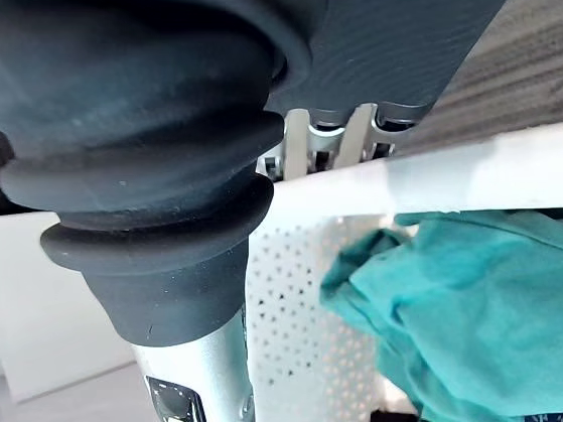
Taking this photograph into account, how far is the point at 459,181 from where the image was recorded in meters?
0.11

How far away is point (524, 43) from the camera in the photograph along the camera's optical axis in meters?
0.47

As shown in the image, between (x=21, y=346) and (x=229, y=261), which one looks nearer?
(x=229, y=261)

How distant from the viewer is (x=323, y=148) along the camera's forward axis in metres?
0.15

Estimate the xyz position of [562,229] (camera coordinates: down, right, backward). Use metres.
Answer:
(0.008, 0.120, -0.129)

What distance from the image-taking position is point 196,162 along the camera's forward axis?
0.05 meters

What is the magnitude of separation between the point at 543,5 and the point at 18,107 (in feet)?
2.11

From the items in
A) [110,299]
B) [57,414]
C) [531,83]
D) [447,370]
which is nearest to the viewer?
[110,299]

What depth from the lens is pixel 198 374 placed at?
0.07 metres

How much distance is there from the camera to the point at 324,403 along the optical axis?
245 mm

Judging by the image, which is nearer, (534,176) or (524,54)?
(534,176)

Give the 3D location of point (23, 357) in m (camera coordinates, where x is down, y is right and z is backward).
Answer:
(0.146, -0.258, -0.297)

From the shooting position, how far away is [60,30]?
0.114 feet

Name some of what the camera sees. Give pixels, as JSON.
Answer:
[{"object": "teal cloth", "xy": [472, 301]}]

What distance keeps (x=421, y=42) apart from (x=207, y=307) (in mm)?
74

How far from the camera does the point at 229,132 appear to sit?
5.1 cm

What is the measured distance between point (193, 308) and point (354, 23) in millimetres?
65

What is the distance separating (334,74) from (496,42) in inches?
23.04
